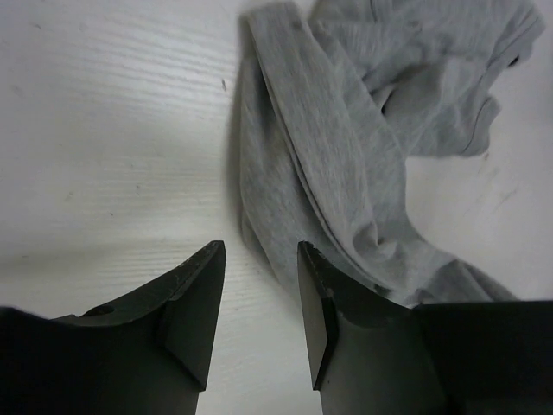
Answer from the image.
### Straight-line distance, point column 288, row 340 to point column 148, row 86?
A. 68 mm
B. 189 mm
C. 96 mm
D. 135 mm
B. 189 mm

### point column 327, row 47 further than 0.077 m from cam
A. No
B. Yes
B. Yes

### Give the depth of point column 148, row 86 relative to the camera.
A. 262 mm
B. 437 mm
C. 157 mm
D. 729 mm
C. 157 mm

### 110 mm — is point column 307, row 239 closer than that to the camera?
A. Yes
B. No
B. No

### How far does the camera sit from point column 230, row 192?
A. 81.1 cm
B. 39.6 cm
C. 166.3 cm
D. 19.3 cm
D. 19.3 cm

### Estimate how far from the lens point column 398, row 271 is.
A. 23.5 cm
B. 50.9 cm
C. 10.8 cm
A. 23.5 cm

